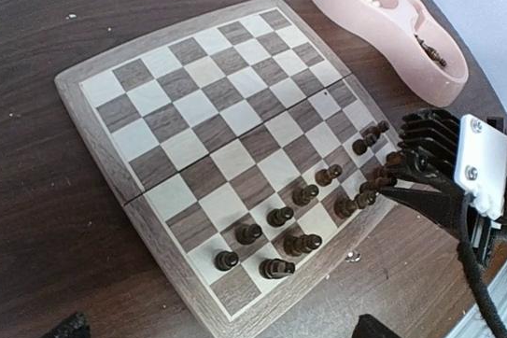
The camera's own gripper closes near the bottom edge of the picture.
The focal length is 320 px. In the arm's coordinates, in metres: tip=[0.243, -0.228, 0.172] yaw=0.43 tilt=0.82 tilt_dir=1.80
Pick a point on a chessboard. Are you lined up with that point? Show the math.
Chessboard: pixel (212, 117)
Spot straight below the gripper: (181, 309)
Error right in the image ≈ 0.017 m
Error up in the image ≈ 0.163 m
Image right, in the arm's axes = (cos(yaw), sin(yaw)) = (cos(0.43), sin(0.43)) = (0.909, 0.417)
Image up, in the arm's axes = (-sin(yaw), cos(yaw)) = (-0.417, 0.909)
Move = error right × image right + error up × image up = 0.017 × (0.909, 0.417) + 0.163 × (-0.417, 0.909) = (-0.053, 0.155) m
Goal = tip + move = (0.243, -0.228) + (-0.053, 0.155) = (0.190, -0.073) m
Distance to move = √((-0.053)² + 0.155²) = 0.164 m
Lined up (within 0.02 m)? 0.164 ≥ 0.02, so no
